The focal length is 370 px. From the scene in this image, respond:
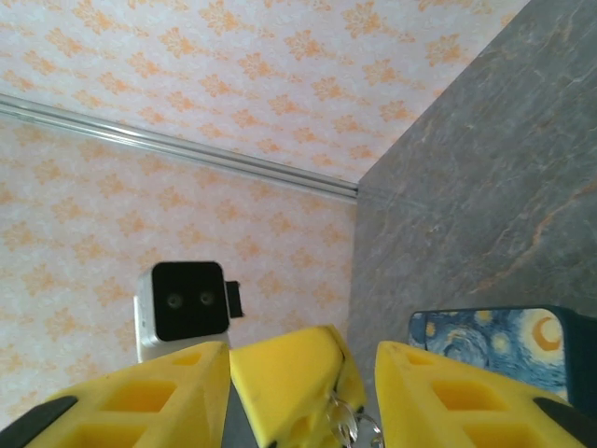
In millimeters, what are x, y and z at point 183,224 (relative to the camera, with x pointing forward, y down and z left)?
(776, 7, 254)

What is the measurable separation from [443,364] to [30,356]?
77.7cm

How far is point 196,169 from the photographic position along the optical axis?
0.825m

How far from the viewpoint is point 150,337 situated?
180mm

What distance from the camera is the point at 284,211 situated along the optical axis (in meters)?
0.849

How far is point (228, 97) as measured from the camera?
2.183 ft

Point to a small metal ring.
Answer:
(347, 427)

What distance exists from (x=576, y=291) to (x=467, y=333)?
0.304 feet

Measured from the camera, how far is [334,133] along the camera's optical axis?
71.9cm

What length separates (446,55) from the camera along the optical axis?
51.1 cm

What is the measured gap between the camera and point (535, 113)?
365 millimetres

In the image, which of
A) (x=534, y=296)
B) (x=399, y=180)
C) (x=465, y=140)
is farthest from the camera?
(x=399, y=180)

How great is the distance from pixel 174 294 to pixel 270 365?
85 mm

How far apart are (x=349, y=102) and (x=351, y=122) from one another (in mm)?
56

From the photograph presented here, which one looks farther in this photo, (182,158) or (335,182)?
(335,182)

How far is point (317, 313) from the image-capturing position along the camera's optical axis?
0.790 meters

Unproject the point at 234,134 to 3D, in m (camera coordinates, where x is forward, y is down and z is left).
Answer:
(0.770, -0.182, 0.143)

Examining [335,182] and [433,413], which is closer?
[433,413]
